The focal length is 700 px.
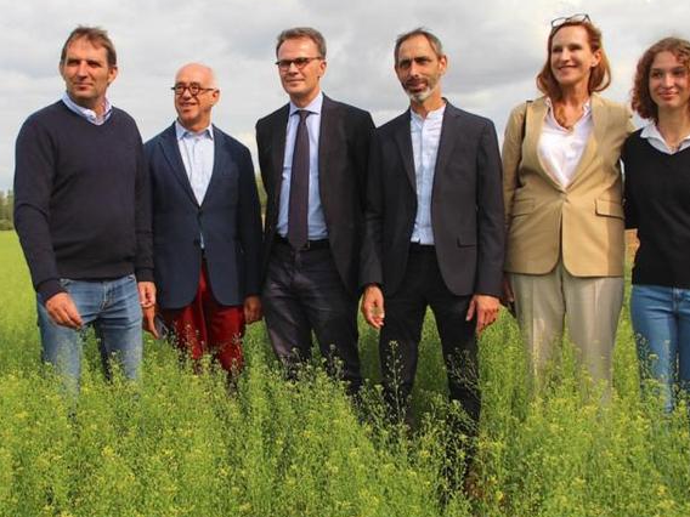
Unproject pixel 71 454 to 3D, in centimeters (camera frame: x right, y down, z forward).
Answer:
(-134, 96, 335)

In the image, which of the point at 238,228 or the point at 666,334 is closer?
the point at 666,334

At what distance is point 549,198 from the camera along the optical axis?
370 cm

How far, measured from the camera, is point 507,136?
12.8ft

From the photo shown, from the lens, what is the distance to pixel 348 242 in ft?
13.5

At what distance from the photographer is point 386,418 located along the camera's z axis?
13.2 ft

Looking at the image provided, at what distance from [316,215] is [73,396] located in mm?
1701

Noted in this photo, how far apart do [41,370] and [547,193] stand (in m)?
3.28

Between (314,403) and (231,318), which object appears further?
(231,318)

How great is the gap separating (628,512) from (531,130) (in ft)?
6.36

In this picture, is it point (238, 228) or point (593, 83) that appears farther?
point (238, 228)

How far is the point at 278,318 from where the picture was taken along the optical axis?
14.1 feet

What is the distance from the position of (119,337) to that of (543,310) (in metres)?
2.39

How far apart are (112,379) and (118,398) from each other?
0.13 meters

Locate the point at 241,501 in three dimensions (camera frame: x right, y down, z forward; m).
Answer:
(-0.47, 1.09, 3.11)

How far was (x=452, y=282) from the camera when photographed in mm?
3799

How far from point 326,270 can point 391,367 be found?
2.25 ft

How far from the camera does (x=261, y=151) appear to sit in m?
4.34

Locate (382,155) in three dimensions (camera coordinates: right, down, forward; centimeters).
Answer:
(21, -59, 398)

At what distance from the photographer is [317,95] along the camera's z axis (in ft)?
13.8

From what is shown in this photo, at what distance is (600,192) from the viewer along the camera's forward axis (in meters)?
3.64
